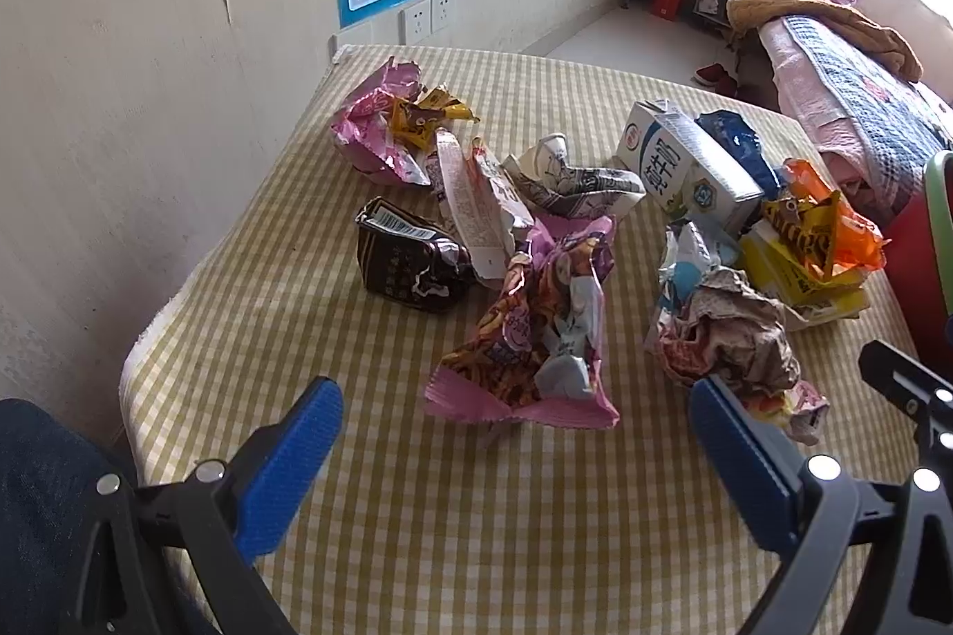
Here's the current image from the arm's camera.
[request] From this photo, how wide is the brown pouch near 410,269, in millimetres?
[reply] about 65 millimetres
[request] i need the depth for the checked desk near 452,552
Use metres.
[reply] about 0.150 metres
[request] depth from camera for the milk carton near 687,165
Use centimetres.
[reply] about 26.9 centimetres
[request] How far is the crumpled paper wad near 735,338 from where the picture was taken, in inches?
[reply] about 6.4 inches
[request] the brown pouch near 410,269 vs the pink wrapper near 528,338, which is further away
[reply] the brown pouch
